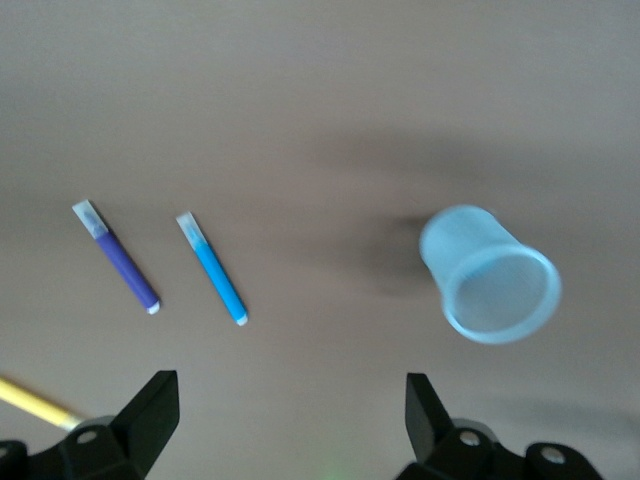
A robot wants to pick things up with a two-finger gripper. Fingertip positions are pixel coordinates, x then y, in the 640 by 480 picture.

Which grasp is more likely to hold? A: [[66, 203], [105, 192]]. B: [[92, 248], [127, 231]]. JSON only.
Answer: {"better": "B", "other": "off_balance"}

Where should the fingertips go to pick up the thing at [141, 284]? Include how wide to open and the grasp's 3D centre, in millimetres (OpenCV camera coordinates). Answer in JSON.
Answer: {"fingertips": [[108, 264], [137, 252]], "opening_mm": 35, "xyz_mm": [-203, 17, 392]}

